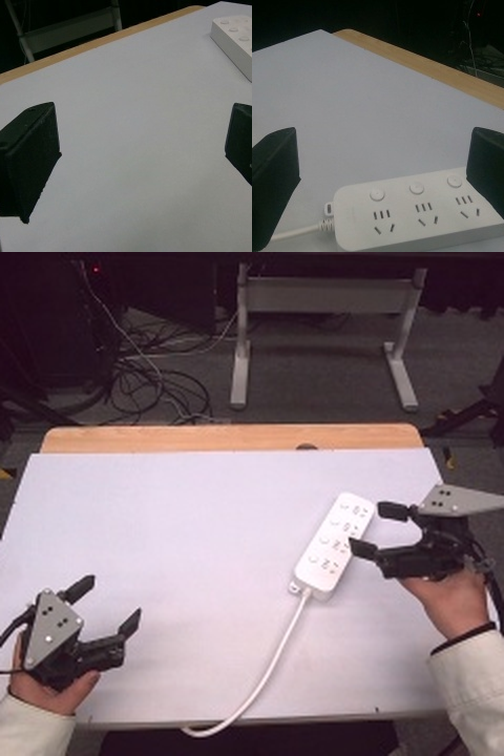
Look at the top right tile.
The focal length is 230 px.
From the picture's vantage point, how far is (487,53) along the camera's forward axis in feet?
6.52

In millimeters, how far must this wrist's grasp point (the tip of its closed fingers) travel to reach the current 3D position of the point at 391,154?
207

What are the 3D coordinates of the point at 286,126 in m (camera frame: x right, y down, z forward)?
(-0.146, 0.001, 0.355)

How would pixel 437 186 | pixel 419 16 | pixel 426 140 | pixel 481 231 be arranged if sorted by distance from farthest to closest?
pixel 419 16, pixel 426 140, pixel 437 186, pixel 481 231

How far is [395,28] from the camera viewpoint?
1432 millimetres

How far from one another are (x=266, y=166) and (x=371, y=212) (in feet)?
0.57

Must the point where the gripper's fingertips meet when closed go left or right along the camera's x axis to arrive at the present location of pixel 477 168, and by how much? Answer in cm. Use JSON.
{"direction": "right", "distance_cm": 4.1}

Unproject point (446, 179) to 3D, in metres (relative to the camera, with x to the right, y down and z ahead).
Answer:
(0.073, 0.057, 0.252)

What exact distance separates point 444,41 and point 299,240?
184.0 cm

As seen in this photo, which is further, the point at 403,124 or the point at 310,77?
the point at 310,77

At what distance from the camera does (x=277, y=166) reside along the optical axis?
0.07 metres

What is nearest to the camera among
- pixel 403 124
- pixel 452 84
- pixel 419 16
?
pixel 403 124

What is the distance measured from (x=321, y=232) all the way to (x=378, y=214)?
0.07 metres

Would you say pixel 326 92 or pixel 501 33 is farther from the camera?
pixel 501 33

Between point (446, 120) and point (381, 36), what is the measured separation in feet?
3.62

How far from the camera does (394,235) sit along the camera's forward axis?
0.20m

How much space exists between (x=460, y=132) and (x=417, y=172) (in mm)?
103

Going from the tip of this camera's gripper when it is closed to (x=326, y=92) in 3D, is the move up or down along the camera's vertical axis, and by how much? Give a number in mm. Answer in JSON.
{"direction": "up", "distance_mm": 69}

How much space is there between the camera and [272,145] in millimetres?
75

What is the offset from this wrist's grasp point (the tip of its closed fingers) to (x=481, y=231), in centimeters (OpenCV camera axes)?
(9.6, 9.2, 10.7)

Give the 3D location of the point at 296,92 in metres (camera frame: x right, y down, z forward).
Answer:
(-0.156, -0.063, 0.425)

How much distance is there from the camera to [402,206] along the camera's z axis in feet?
0.74

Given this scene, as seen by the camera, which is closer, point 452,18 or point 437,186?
point 437,186

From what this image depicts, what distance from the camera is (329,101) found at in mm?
405

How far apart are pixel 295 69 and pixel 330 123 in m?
0.21

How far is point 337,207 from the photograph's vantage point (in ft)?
0.73

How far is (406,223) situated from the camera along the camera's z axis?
213 mm
